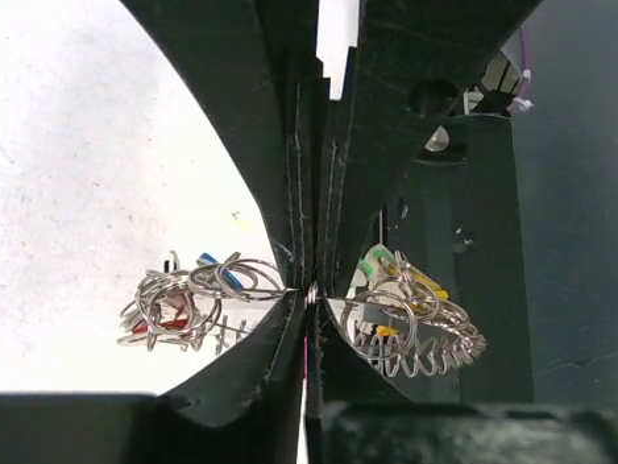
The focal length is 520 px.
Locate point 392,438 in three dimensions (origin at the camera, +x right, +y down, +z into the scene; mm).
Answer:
(5, 13, 32)

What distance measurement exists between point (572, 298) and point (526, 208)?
0.311ft

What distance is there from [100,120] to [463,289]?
1.147 feet

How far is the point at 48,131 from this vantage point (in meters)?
0.440

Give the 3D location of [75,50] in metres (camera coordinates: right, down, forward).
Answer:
(-0.207, -0.161, 0.468)

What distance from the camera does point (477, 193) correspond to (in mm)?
493

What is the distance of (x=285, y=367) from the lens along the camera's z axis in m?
0.092

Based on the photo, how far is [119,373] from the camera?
39.0cm

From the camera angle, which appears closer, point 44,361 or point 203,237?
point 44,361

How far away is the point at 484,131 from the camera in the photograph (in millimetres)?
515

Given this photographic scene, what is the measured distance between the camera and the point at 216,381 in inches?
3.32

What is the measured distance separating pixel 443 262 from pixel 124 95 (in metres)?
0.320

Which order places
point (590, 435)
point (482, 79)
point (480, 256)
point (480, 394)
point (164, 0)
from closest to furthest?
point (590, 435), point (164, 0), point (480, 394), point (480, 256), point (482, 79)

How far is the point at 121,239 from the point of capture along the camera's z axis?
0.422 m

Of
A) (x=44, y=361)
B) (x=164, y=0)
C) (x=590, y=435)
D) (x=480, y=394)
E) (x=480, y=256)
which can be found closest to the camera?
(x=590, y=435)

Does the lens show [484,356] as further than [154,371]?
Yes

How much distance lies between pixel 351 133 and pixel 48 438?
6.4 centimetres

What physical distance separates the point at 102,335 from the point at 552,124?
0.477 metres

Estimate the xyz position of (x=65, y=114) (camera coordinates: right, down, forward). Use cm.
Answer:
(-20.8, -10.0, 44.7)

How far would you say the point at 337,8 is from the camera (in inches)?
21.12

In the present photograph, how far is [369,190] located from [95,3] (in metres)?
0.485

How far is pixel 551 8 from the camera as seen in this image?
589 mm

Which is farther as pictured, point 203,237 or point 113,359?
point 203,237
